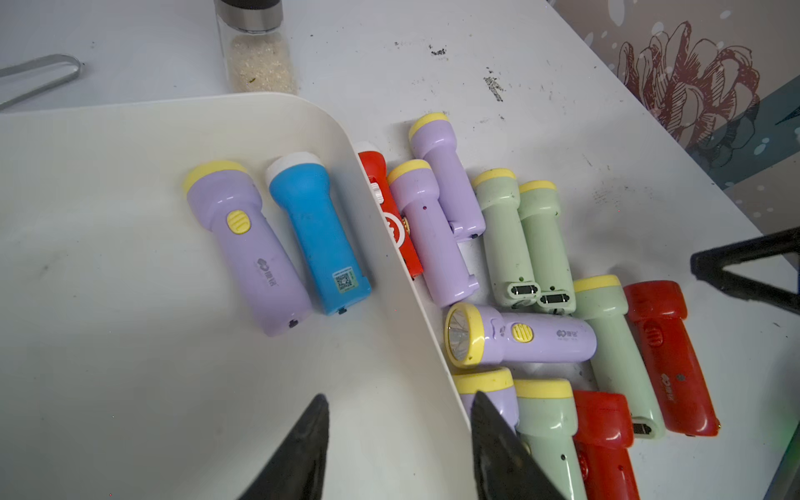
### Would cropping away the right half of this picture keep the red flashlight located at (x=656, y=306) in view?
No.

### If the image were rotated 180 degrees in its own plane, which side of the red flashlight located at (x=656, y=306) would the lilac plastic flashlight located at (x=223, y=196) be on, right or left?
Right.

